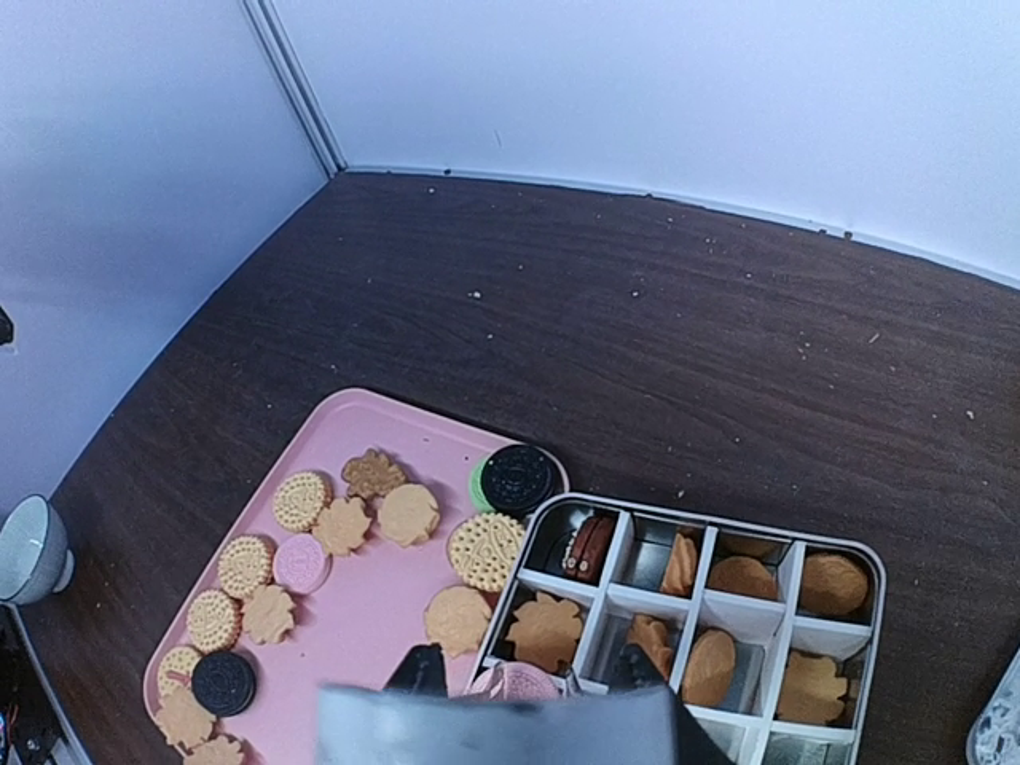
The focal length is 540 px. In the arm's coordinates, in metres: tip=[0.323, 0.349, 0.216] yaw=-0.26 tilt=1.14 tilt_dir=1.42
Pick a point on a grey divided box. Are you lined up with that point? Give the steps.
Grey divided box: at (767, 628)
Going straight down, the gripper lands at: (616, 726)
Error right in the picture ≈ 0.081 m
Error up in the picture ≈ 0.035 m
Picture right, in the arm's axes = (cos(yaw), sin(yaw)) = (cos(-0.26), sin(-0.26)) = (0.966, -0.257)
Picture up, in the arm's axes = (-sin(yaw), cos(yaw)) = (0.257, 0.966)
Move = error right × picture right + error up × picture up = 0.081 × (0.966, -0.257) + 0.035 × (0.257, 0.966) = (0.087, 0.013) m
Goal = tip + move = (0.323, 0.349) + (0.087, 0.013) = (0.410, 0.362) m
Distance to move = √(0.087² + 0.013²) = 0.088 m
Lined up (within 0.02 m)? 0.088 ≥ 0.02, so no
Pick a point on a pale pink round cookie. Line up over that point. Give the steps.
Pale pink round cookie: at (303, 561)
Going straight down, the gripper lands at: (616, 726)
Error right in the picture ≈ -0.199 m
Error up in the picture ≈ 0.106 m
Picture right, in the arm's axes = (cos(yaw), sin(yaw)) = (cos(-0.26), sin(-0.26)) = (0.966, -0.257)
Picture up, in the arm's axes = (-sin(yaw), cos(yaw)) = (0.257, 0.966)
Move = error right × picture right + error up × picture up = -0.199 × (0.966, -0.257) + 0.106 × (0.257, 0.966) = (-0.165, 0.154) m
Goal = tip + move = (0.323, 0.349) + (-0.165, 0.154) = (0.158, 0.503) m
Distance to move = √((-0.165)² + 0.154²) = 0.226 m
Lined up to begin with (within 0.02 m)? 0.226 ≥ 0.02, so no
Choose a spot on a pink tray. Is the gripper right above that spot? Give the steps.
Pink tray: at (359, 622)
Going straight down, the gripper lands at: (616, 726)
Error right in the picture ≈ -0.152 m
Error up in the picture ≈ 0.065 m
Picture right, in the arm's axes = (cos(yaw), sin(yaw)) = (cos(-0.26), sin(-0.26)) = (0.966, -0.257)
Picture up, in the arm's axes = (-sin(yaw), cos(yaw)) = (0.257, 0.966)
Move = error right × picture right + error up × picture up = -0.152 × (0.966, -0.257) + 0.065 × (0.257, 0.966) = (-0.130, 0.102) m
Goal = tip + move = (0.323, 0.349) + (-0.130, 0.102) = (0.193, 0.451) m
Distance to move = √((-0.130)² + 0.102²) = 0.165 m
Lined up (within 0.02 m)? 0.165 ≥ 0.02, so no
